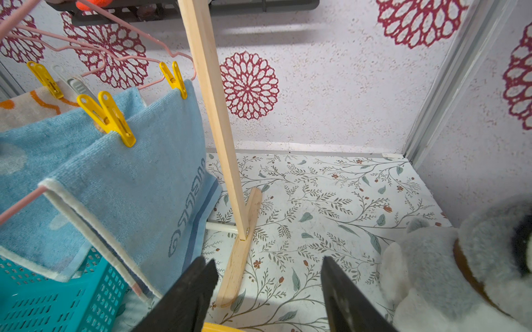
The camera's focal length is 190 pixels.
To bring the fingertips to the plush husky, the gripper must move 198 mm right, 96 mm down and 62 mm forward.
For alignment with the yellow clothespin near (108, 115), the direction of travel is left.
Measured along the approach axis, the fingertips are short of the yellow clothespin near (108, 115) by 119 mm.
